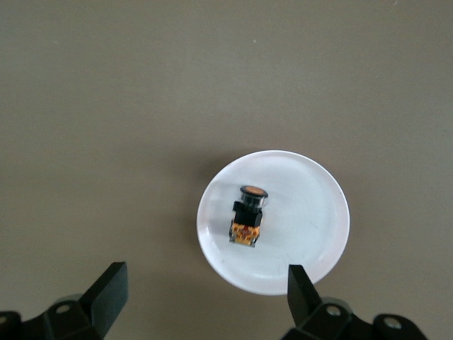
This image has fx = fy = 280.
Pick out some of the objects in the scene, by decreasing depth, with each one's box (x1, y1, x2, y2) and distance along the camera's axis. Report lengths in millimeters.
white plate: [197, 150, 350, 295]; 343 mm
small black orange bottle: [229, 186, 268, 247]; 324 mm

